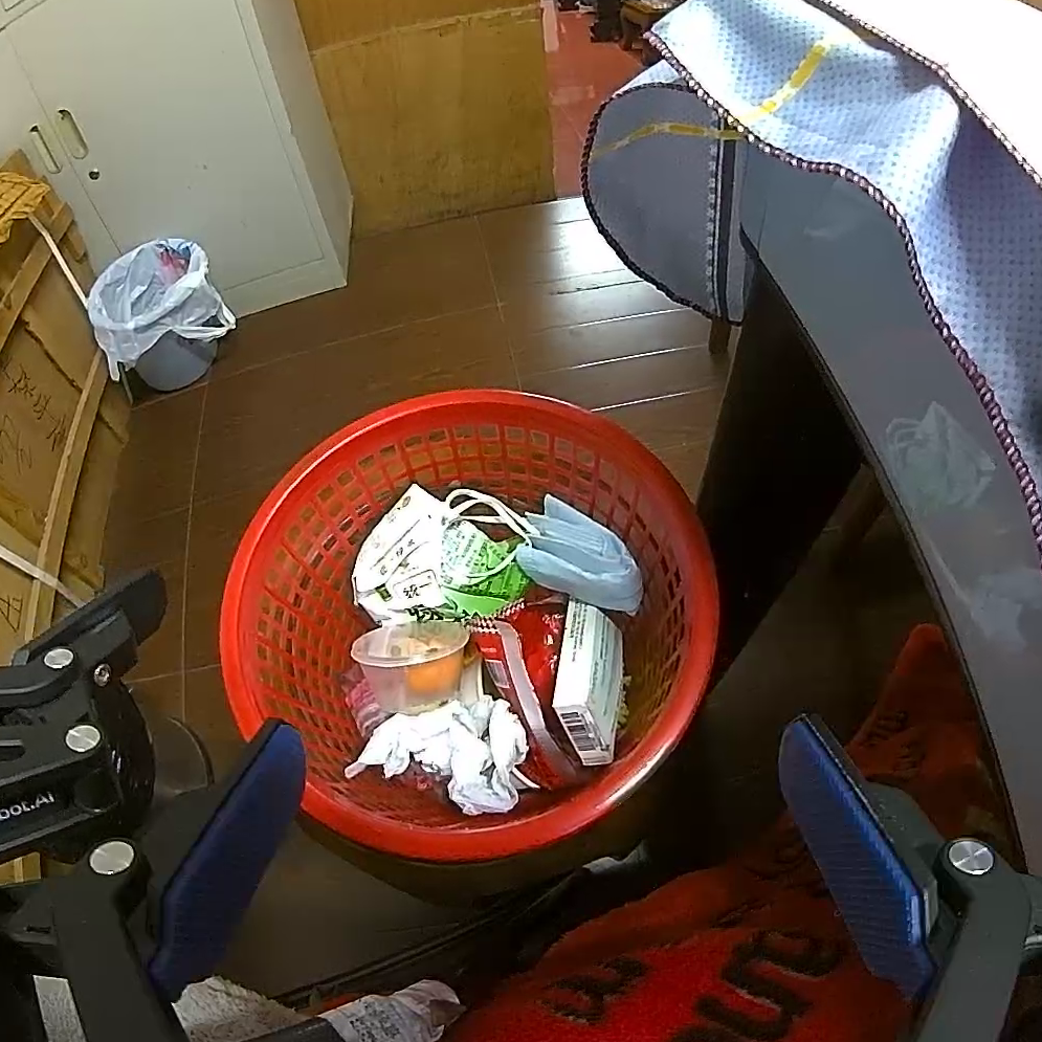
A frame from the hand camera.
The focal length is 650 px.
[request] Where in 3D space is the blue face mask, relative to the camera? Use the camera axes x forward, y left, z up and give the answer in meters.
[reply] (0.304, -0.016, -0.004)
